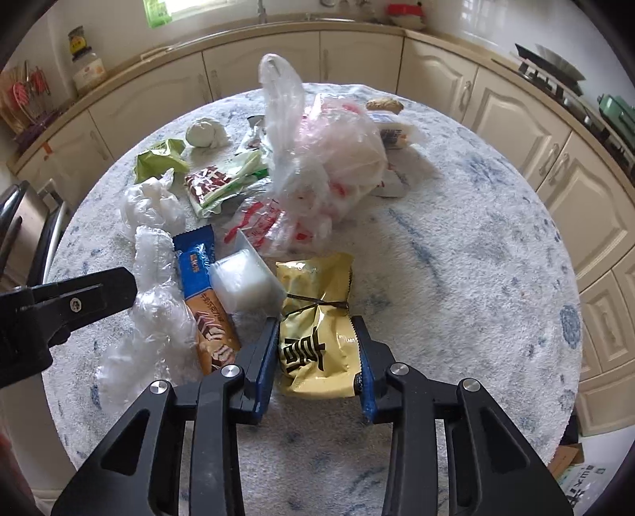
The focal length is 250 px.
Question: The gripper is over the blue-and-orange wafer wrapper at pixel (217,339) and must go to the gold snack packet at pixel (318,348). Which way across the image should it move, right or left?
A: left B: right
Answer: B

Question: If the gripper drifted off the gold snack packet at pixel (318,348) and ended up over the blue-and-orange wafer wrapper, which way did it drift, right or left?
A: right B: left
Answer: B

